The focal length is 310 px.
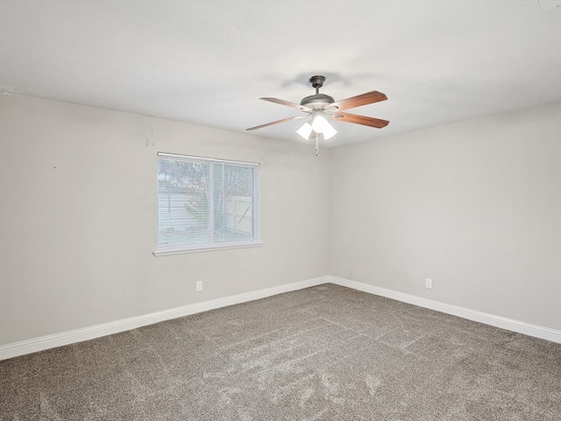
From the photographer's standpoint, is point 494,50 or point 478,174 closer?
point 494,50

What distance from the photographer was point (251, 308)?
13.1 feet

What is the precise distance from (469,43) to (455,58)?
20 cm

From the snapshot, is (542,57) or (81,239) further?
(81,239)

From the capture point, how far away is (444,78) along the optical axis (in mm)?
2458

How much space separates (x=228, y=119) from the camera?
360 cm

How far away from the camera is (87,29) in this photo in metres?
1.76

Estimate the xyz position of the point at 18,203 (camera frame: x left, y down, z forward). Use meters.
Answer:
(2.36, -0.06, 2.75)

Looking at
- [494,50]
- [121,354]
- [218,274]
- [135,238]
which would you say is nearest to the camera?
[494,50]

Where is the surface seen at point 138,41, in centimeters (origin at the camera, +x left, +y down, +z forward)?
(88, -105, 190)

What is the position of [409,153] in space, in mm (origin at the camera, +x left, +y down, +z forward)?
(-1775, -787, 4228)

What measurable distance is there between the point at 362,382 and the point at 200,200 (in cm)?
274

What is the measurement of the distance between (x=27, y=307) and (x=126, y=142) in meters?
1.83

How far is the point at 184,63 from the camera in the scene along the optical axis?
219 centimetres

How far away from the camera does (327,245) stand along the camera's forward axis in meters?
5.32

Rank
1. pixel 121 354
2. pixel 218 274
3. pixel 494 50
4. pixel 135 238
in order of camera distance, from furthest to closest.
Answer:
1. pixel 218 274
2. pixel 135 238
3. pixel 121 354
4. pixel 494 50

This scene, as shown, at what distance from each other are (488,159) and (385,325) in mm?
2210

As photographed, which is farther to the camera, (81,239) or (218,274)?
(218,274)

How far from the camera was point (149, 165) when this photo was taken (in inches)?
137

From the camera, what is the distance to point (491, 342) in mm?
3011

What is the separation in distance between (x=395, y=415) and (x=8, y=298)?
10.8 ft

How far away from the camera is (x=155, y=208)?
3535 mm

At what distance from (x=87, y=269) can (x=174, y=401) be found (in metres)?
1.73
